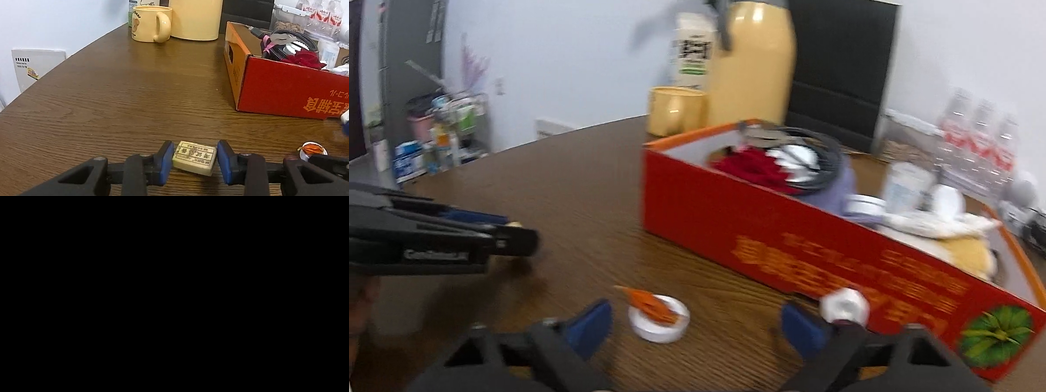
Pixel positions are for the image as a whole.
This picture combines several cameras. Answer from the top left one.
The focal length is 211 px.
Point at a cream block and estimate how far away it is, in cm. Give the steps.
Position in the image: (195, 158)
Edge pixels: (191, 172), (197, 143)
Span in pixels = sqrt((197 - 191)^2 + (172 - 143)^2) = 30 px
Physical span: about 2.3 cm
Depth = focal length * physical span / span in pixels = 211 * 2.3 / 30 = 16.2 cm
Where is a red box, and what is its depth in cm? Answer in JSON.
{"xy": [304, 94], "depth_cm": 22.7}
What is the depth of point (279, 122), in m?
0.238
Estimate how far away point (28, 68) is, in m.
0.829
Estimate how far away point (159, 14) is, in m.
0.418
